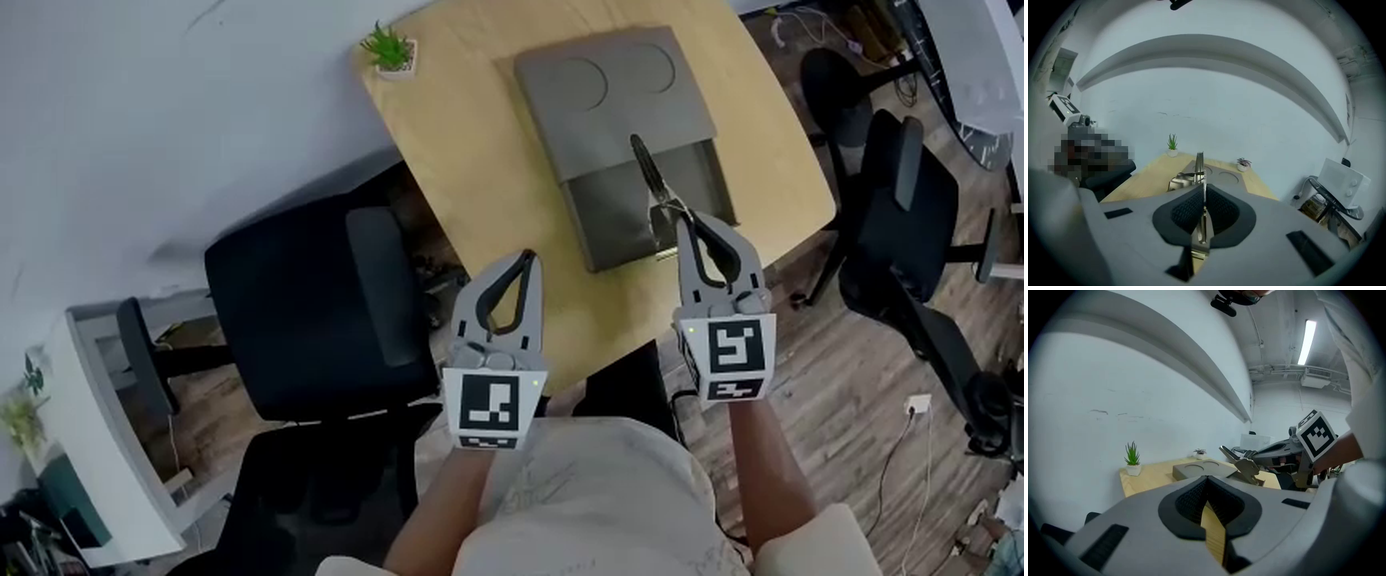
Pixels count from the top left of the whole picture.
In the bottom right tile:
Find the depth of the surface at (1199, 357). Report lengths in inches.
19.6 in.
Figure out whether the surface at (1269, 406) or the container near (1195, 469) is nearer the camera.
It looks like the container near (1195, 469) is nearer.
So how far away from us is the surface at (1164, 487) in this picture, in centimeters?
Approximately 7.2 cm.
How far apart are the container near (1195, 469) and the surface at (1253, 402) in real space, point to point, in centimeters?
I get 353.0 cm.
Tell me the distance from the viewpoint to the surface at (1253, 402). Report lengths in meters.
Maybe 2.975 m.
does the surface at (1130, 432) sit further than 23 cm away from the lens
Yep.
